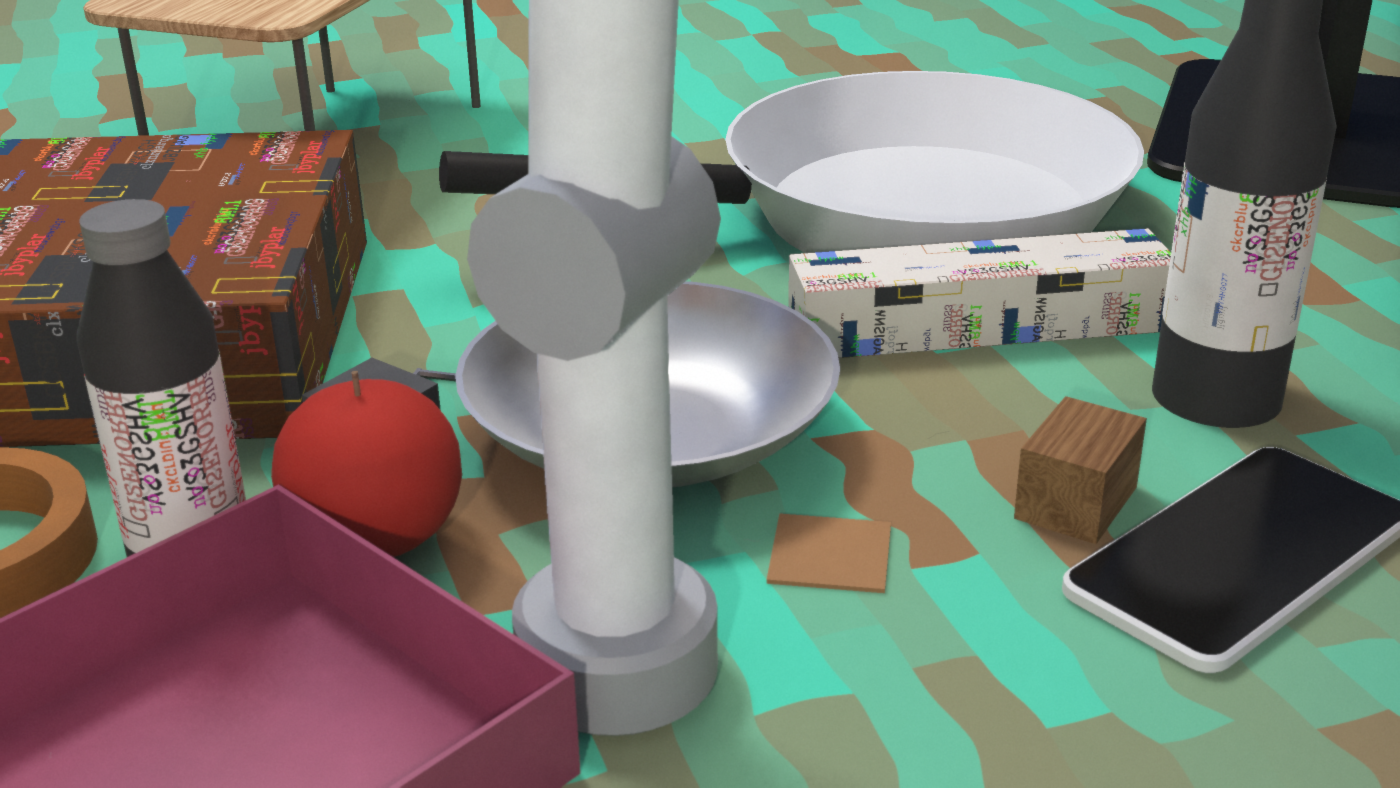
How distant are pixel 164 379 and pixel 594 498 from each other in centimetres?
18.3

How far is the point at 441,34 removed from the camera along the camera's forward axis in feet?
4.180

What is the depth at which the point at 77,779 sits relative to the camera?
553 mm

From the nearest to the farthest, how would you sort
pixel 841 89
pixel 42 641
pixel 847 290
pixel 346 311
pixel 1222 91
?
pixel 42 641 < pixel 1222 91 < pixel 847 290 < pixel 346 311 < pixel 841 89

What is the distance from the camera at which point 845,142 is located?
1.038 meters

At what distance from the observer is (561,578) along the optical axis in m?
0.564

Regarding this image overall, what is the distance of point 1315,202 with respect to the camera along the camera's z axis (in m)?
0.701

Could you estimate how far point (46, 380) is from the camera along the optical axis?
73.0 cm

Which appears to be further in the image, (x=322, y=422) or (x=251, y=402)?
(x=251, y=402)

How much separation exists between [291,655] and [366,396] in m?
0.105

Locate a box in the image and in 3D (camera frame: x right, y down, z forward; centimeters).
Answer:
(983, 292), at (14.0, -5.0, 80.3)

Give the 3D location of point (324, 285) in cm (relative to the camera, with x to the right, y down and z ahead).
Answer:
(-18.6, -5.4, 80.5)

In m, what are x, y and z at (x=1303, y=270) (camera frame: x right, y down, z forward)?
(0.267, -0.055, 0.718)

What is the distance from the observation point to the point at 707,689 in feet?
1.917

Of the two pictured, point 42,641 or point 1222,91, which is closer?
point 42,641

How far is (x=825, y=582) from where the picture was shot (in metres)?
0.646

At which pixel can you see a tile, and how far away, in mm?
(830, 553), 663 mm

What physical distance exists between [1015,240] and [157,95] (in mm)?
651

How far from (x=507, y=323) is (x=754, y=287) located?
386mm
